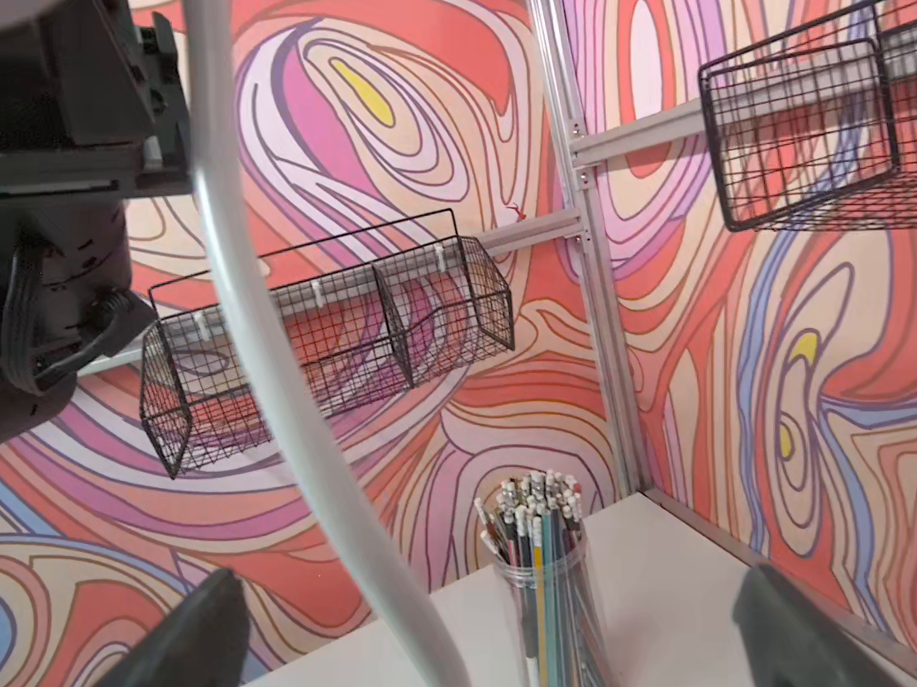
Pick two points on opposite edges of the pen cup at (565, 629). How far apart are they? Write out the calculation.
True size ~ 7.2 cm
Endpoints: (516, 641), (601, 622)
Apparent size = sqrt((601 - 516)**2 + (641 - 622)**2) = 87 px
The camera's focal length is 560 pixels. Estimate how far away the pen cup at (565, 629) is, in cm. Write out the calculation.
Distance from the camera = focal length * true size / apparent size = 560 * 7.2 / 87 = 46.3 cm
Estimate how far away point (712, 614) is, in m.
0.547
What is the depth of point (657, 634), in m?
0.538
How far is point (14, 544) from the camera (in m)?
0.581
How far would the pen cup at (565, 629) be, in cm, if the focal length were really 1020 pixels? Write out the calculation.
Distance from the camera = focal length * true size / apparent size = 1020 * 7.2 / 87 = 84.4 cm
